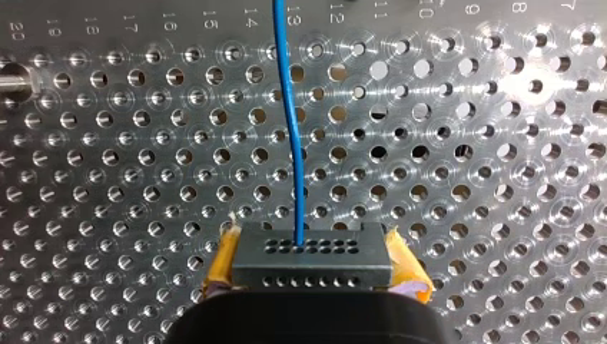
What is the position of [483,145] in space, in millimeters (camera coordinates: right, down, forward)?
(86, -19, 208)

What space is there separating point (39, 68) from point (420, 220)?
209mm

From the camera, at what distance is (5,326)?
264mm

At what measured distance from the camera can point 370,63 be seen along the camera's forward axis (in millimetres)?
204

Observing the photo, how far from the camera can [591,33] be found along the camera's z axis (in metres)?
0.190

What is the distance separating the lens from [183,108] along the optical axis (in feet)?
0.717

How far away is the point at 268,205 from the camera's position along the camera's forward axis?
0.227m

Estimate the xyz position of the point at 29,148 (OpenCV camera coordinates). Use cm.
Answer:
(-14.8, -1.9, 23.3)

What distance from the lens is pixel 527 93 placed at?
0.656ft

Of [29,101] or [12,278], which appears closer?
[29,101]

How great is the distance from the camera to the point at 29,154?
0.233m

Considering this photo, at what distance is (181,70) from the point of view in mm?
216

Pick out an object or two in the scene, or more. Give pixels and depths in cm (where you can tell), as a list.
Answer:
- connector (311, 251)
- perforated table (501, 215): 21.5 cm
- blue cable (289, 122)

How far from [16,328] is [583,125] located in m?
0.334

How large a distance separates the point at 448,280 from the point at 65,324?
224mm

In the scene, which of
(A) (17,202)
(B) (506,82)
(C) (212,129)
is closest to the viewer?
(B) (506,82)

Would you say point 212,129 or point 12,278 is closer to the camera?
point 212,129

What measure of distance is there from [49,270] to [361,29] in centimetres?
21.8
